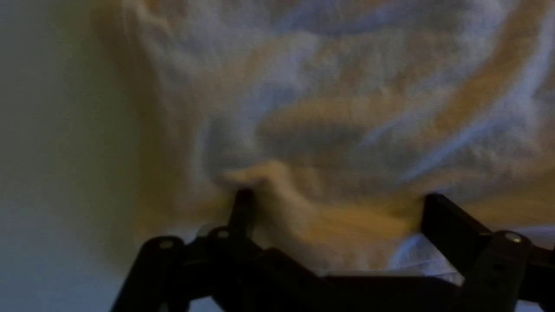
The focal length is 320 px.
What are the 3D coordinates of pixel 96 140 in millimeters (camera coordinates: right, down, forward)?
(-93, -9, 161)

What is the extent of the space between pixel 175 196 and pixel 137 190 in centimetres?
2.4

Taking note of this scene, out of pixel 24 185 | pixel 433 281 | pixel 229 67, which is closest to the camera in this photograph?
pixel 433 281

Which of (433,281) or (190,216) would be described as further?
(190,216)

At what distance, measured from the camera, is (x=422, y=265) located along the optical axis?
160 mm

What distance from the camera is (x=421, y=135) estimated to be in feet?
0.473

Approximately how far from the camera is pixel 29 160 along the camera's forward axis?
16.7 centimetres

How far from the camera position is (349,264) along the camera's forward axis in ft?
0.502

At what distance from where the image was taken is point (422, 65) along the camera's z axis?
0.144 metres

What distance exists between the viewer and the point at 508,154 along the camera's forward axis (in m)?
0.149

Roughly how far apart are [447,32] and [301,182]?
93mm

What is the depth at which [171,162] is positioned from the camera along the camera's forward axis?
153 mm

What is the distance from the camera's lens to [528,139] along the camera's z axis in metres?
0.148

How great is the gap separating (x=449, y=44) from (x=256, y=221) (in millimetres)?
121

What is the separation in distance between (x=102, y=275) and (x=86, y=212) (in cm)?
3.9

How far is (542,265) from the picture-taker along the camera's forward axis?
109 millimetres

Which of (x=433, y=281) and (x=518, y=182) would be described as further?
(x=518, y=182)

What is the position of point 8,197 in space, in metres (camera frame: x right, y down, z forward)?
(-0.148, 0.022, 0.173)

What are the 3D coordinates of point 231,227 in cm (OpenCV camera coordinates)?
(-1.8, 2.6, 12.0)

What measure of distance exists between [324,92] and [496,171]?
0.295 feet

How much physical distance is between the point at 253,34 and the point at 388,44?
0.198 ft

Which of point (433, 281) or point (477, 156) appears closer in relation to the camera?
point (433, 281)

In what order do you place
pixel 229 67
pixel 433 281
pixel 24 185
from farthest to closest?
pixel 24 185
pixel 229 67
pixel 433 281
